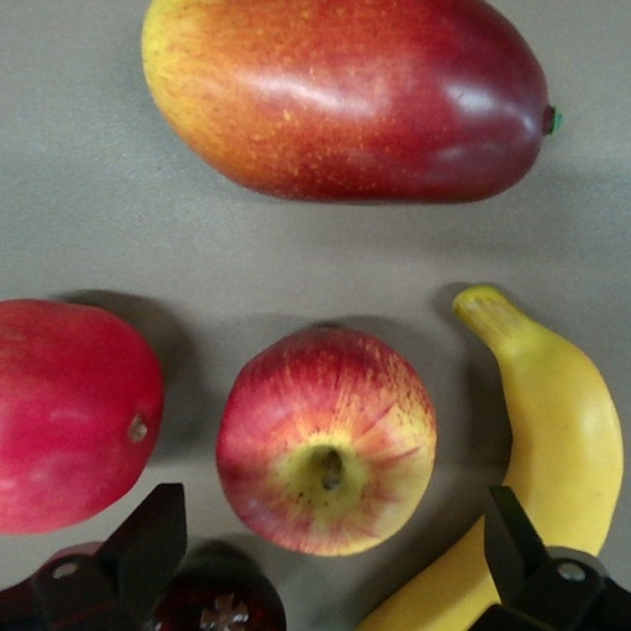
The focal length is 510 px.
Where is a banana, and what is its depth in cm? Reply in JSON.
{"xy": [539, 460], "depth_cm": 18.4}
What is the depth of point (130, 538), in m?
0.118
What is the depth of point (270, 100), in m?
0.132
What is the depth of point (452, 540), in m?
0.230
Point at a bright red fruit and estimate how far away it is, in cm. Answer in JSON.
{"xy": [41, 413], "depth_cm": 14.1}
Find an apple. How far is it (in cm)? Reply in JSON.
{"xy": [327, 458], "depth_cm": 15.9}
